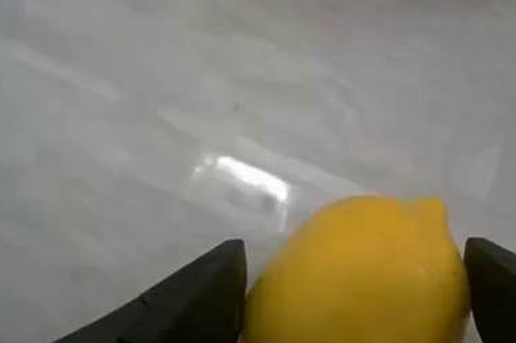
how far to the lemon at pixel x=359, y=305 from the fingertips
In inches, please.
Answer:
0.7 inches
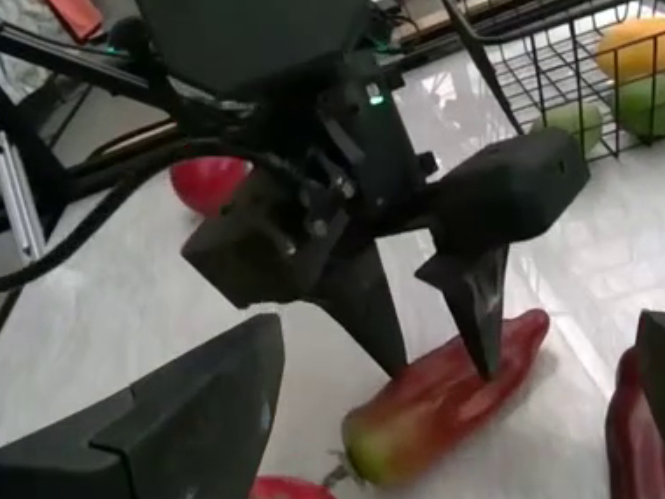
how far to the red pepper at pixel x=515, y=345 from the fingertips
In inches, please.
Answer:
7.5 inches
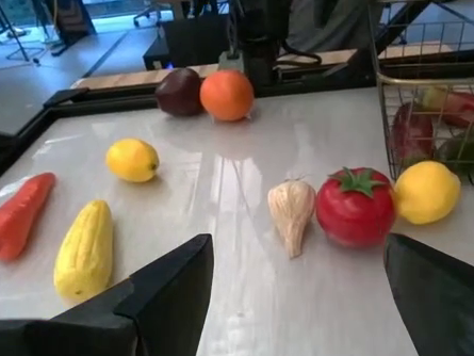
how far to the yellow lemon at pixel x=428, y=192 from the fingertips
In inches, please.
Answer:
9.0 inches
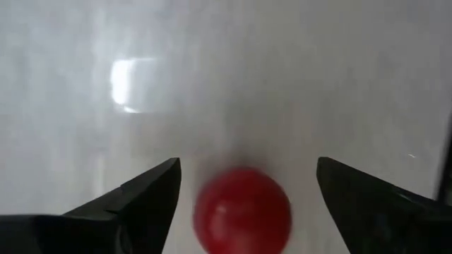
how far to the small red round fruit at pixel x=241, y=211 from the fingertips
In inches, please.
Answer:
2.0 inches
